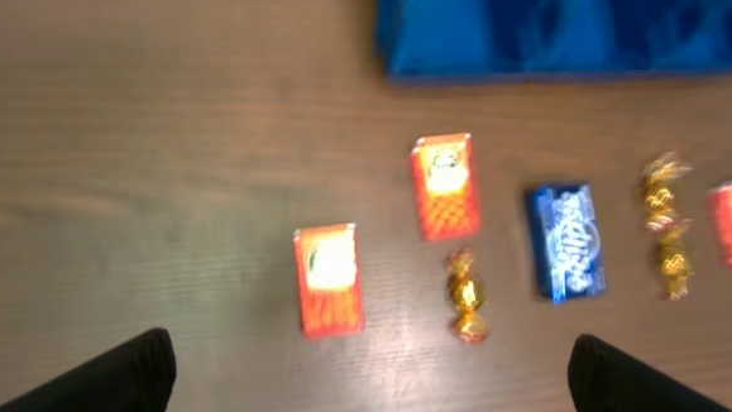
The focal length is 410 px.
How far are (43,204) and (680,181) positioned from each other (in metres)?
0.440

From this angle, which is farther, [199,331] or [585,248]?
[585,248]

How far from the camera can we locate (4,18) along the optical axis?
246 mm

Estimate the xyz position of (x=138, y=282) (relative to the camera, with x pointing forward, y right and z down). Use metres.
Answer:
(0.240, -0.135, 0.045)

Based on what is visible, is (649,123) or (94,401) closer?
(94,401)

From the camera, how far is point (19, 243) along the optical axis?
0.760 feet

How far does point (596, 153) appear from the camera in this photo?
30.6 cm

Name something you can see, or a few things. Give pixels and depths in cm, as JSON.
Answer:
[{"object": "outermost orange box", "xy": [330, 278], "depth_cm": 25.1}, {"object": "gold-wrapped sweets", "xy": [469, 297], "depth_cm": 26.8}]

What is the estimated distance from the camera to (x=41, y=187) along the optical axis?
238mm

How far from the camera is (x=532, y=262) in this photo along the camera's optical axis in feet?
0.939

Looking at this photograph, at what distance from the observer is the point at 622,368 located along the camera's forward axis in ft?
0.250

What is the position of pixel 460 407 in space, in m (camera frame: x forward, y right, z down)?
(0.264, 0.061, 0.130)

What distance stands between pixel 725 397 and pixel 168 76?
44.8 centimetres

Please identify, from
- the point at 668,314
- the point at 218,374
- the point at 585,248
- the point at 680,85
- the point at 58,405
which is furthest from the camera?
the point at 680,85

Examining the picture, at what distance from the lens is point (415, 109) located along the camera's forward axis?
286mm

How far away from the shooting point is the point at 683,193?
315mm

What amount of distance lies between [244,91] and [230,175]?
5.6cm

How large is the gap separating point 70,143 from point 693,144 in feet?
1.456
